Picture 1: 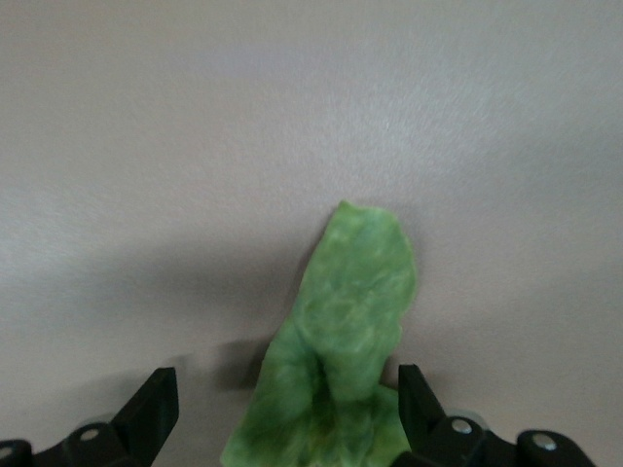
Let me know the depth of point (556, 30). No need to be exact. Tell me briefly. 148 mm or so.
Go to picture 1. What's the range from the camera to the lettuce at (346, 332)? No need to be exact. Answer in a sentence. It's 146 mm away.
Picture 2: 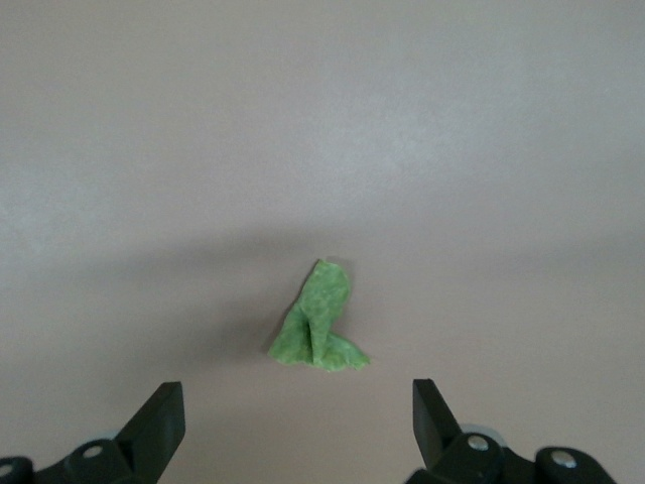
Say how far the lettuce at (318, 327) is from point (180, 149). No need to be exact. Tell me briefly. Somewhere around 217 mm.
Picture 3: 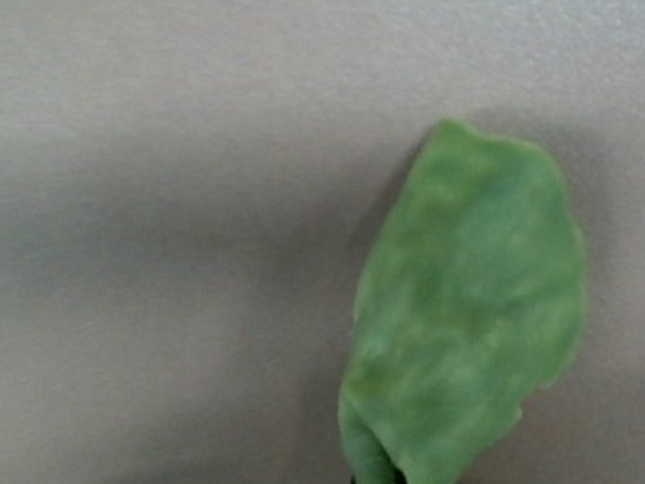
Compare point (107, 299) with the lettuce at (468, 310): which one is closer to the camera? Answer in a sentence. The closer one is the lettuce at (468, 310).
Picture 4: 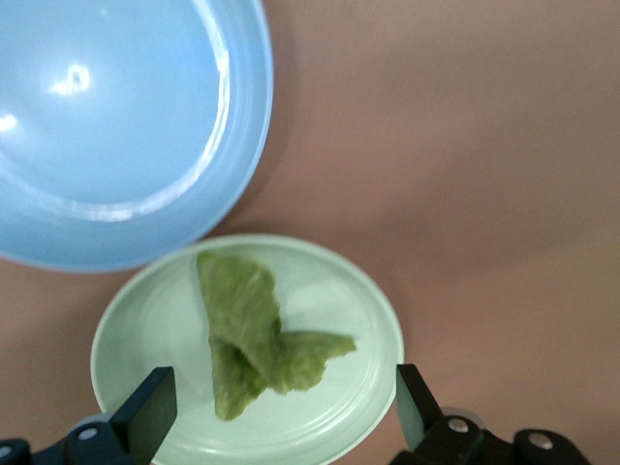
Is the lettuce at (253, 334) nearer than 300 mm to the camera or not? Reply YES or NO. YES
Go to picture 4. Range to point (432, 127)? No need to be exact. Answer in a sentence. It's roughly 221 mm from the lens.
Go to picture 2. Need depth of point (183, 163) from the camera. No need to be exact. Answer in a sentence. That's 374 mm.
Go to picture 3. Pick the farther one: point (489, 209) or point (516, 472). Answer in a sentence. It would be point (516, 472).
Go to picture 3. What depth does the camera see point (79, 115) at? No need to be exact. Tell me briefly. About 162 mm from the camera.
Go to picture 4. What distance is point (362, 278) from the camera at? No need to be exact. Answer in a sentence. The camera is 220 mm from point (362, 278).
